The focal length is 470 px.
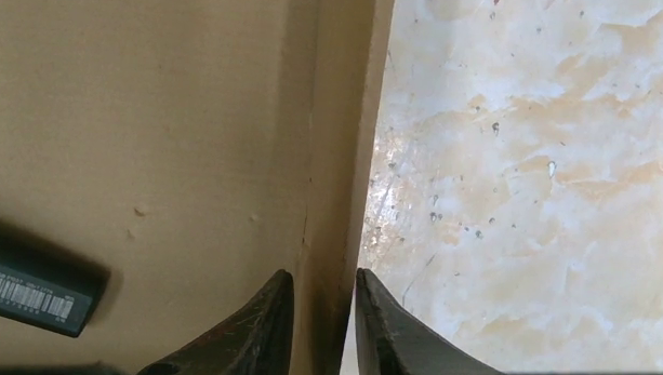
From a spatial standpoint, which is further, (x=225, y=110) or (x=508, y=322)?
(x=508, y=322)

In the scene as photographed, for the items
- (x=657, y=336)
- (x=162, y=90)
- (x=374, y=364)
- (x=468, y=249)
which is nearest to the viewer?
(x=374, y=364)

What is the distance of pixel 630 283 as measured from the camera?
202 millimetres

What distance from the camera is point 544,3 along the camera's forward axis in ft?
0.576

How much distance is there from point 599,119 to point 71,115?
7.74 inches

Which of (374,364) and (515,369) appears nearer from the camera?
(374,364)

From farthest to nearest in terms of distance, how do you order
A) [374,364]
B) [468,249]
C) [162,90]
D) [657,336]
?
[657,336], [468,249], [162,90], [374,364]

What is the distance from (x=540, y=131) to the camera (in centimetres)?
18.4

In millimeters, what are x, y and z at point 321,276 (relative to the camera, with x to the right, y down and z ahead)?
(-3, 29, 150)

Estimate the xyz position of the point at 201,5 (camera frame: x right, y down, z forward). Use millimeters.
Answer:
(-43, -60, 158)

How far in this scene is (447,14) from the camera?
6.75 inches

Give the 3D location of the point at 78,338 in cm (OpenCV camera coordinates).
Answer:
(-9.5, 5.7, 17.3)

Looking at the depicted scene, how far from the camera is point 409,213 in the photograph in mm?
182

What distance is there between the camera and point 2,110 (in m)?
0.156

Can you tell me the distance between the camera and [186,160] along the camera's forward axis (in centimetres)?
16.6

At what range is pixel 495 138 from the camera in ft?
0.597

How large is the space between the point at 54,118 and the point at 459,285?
162 mm

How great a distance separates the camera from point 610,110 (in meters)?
0.186

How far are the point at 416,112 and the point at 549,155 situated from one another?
58 mm

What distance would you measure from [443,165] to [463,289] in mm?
53

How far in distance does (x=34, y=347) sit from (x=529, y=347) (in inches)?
7.91

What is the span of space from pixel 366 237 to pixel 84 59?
4.55 inches

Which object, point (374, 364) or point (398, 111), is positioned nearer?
point (374, 364)
